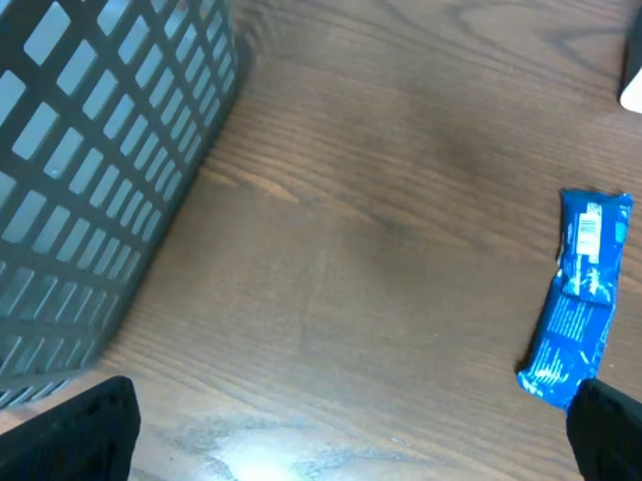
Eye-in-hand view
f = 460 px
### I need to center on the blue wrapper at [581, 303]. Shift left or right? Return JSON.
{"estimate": "right"}

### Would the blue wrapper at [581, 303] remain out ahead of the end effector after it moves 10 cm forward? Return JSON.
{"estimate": true}

